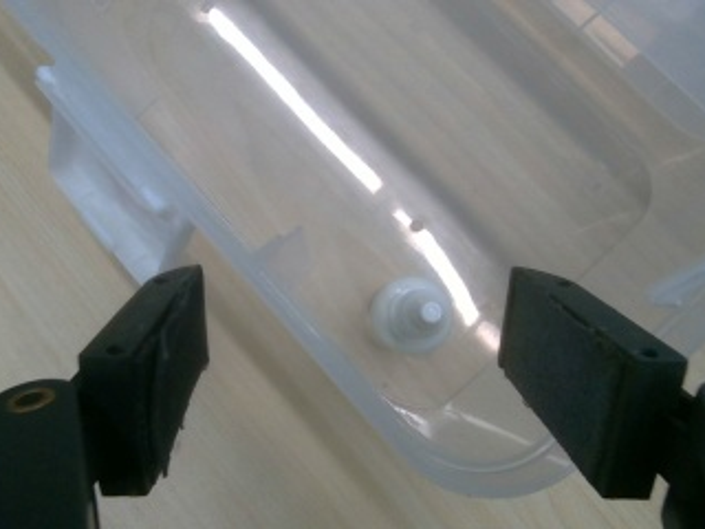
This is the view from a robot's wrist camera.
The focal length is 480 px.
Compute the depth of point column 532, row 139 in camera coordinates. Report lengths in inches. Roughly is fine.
10 inches.
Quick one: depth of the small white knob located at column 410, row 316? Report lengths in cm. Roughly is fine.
24 centimeters.
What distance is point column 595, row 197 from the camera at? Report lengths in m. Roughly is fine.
0.25 meters.
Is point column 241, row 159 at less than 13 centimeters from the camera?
No.
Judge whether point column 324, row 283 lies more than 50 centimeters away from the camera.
No.
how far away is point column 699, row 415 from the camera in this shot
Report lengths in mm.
67 millimeters.
